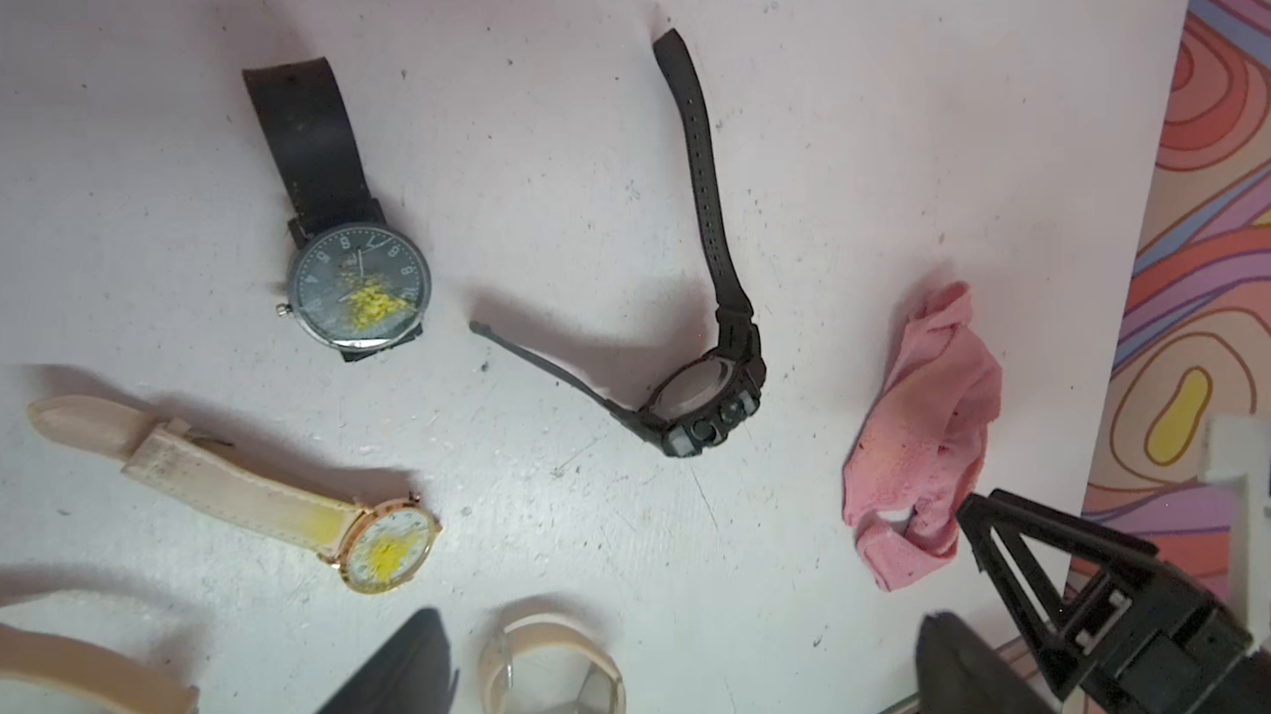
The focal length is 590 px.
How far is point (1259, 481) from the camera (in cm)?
25.1
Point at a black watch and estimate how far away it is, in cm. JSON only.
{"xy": [356, 304], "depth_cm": 18.4}
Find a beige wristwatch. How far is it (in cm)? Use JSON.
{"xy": [373, 544], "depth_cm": 19.6}
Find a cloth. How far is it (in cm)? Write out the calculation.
Pixel: (914, 464)
Edge pixels: (877, 581), (968, 289)
Apparent span = sqrt((968 - 877)**2 + (581 - 289)**2) = 306 px
Actual span ~ 18.7 cm
Distance = focal length * actual span / apparent span = 590 * 18.7 / 306 = 36.1 cm
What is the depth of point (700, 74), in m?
0.252
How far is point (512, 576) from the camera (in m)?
0.242
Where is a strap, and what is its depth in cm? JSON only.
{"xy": [292, 93], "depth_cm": 15.2}
